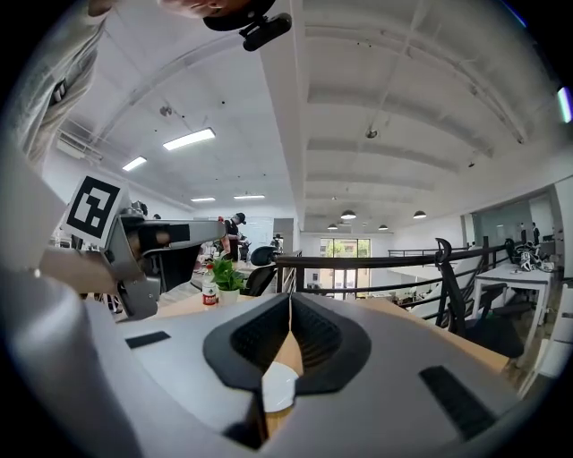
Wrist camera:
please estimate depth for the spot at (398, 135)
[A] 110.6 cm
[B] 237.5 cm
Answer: [B]
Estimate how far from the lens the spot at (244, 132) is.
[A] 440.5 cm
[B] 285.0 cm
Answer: [B]
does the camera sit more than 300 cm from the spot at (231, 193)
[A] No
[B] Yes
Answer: [B]
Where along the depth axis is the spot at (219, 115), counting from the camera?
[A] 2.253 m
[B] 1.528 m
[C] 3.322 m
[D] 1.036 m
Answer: [A]
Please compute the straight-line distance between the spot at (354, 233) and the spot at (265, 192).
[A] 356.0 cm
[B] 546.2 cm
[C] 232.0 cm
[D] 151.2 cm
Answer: [B]
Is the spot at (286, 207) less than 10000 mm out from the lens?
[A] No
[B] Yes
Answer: [B]
